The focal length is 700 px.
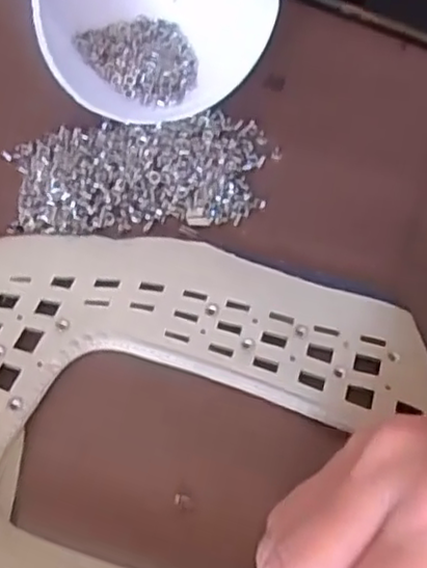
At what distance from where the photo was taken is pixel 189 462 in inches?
10.32

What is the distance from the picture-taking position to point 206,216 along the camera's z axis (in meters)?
0.329

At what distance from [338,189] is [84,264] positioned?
13.4cm

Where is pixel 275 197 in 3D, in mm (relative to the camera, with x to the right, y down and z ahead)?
(30, -42, 339)

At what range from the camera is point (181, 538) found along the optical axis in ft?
0.799

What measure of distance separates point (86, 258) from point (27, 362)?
0.053 meters

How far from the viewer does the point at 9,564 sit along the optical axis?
225 mm

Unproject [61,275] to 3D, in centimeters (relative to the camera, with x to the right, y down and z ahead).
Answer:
(-6.5, -0.4, 29.7)

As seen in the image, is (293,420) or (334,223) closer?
(293,420)

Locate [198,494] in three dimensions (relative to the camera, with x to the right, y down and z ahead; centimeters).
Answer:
(-0.5, 7.2, 25.5)

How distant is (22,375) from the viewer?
10.70 inches

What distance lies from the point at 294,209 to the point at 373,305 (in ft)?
0.212

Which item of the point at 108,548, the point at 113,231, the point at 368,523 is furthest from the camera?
the point at 113,231

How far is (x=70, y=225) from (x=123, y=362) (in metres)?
0.072

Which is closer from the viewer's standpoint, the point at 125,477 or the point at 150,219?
the point at 125,477

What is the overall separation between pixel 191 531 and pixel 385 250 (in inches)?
5.99

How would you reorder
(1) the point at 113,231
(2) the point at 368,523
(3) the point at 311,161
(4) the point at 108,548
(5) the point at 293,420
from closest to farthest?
(2) the point at 368,523
(4) the point at 108,548
(5) the point at 293,420
(1) the point at 113,231
(3) the point at 311,161

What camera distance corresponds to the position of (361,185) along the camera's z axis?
353mm

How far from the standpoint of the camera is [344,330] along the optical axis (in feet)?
0.951

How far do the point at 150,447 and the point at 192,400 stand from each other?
0.082 feet

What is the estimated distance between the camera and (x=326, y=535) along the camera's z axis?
0.645 feet

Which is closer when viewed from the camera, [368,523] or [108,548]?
[368,523]

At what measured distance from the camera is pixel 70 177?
32.8cm
